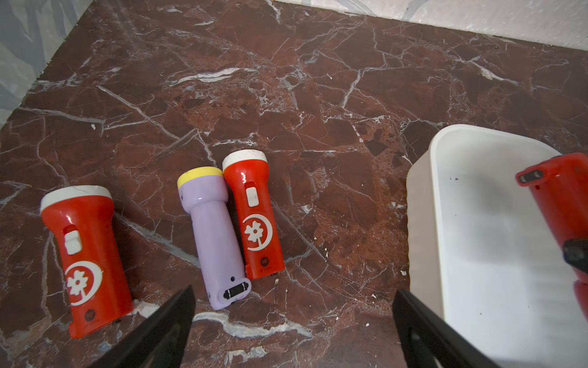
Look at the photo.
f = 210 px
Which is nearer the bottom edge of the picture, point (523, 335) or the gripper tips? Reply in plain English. Point (523, 335) is closer to the bottom edge than the gripper tips.
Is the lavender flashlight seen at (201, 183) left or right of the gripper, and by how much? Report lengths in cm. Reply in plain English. Should be 8.7 centimeters left.
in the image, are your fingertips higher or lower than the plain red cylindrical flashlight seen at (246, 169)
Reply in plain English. In the image, the fingertips appear lower than the plain red cylindrical flashlight seen at (246, 169).
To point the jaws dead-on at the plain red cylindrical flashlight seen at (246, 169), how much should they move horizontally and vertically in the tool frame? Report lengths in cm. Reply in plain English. I'd say 4.6 centimeters left and 0.7 centimeters up.
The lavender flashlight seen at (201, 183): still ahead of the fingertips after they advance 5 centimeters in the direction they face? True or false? True
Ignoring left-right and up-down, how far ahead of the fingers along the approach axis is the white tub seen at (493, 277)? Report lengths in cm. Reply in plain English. Approx. 9.8 centimeters.
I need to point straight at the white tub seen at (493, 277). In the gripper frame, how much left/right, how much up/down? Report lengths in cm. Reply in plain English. You'd move 22.5 centimeters right and 10.5 centimeters down.
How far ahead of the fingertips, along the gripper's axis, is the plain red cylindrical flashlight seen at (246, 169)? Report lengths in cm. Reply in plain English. I'd say 12.7 centimeters.
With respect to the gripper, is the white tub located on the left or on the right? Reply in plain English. Right, that's it.
